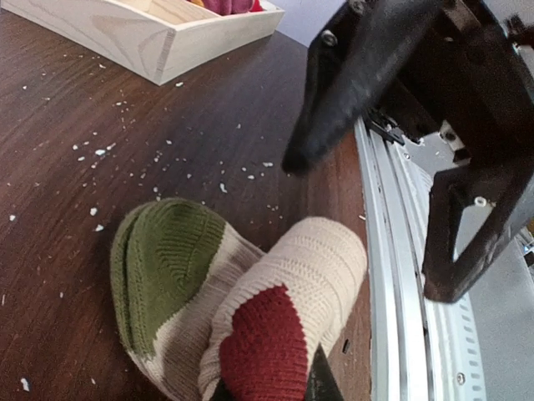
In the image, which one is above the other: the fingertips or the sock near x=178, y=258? The sock near x=178, y=258.
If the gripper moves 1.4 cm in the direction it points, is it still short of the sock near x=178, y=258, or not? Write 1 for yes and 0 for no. 1
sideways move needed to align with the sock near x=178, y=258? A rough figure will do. 4 cm to the left.
